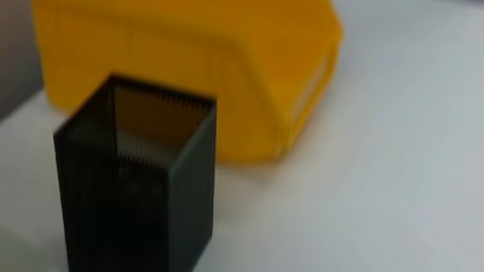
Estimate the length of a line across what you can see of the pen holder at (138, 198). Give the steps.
True size ≈ 9.0 cm
Edge pixels: (61, 190), (212, 195)
Size in pixels = √((212 − 61)² + (195 − 190)²) = 151 px
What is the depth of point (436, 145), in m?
0.515
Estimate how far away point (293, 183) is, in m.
0.491
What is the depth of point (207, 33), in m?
0.455
